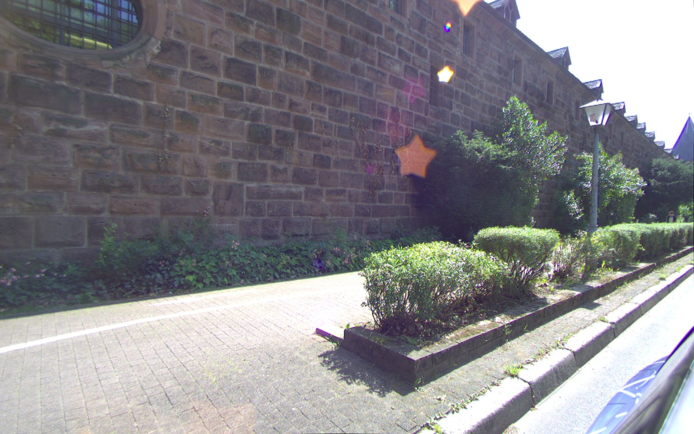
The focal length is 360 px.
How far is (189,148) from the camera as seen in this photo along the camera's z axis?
22.3 feet

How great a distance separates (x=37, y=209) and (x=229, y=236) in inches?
120

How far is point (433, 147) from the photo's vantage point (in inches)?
416

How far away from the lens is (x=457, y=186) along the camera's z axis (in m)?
11.0

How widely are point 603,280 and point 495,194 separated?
5.86 metres

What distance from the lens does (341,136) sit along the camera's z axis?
30.5ft

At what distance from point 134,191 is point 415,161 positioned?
757 centimetres

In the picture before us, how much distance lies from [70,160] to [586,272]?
29.3 feet

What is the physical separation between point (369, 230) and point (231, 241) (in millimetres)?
4045

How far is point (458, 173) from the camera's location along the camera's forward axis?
11487 millimetres

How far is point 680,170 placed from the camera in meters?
33.1

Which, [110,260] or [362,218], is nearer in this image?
[110,260]

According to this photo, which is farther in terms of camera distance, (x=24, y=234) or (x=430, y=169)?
(x=430, y=169)

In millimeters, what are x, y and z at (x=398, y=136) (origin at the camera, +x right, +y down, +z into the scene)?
(1693, -2183, 10743)

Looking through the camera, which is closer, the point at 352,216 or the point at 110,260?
the point at 110,260

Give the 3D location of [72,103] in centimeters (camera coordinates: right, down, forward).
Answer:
(-423, -165, 561)

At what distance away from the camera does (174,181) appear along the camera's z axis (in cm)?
663

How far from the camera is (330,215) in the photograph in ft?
30.0

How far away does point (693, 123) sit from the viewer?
71.4m

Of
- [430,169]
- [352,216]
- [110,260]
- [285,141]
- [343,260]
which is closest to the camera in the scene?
[110,260]

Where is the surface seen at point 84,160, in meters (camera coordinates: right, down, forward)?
(-4.12, -0.81, 5.74)

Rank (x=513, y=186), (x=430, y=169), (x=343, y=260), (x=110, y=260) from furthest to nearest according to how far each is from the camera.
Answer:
(x=513, y=186) > (x=430, y=169) > (x=343, y=260) > (x=110, y=260)

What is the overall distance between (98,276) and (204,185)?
7.94ft
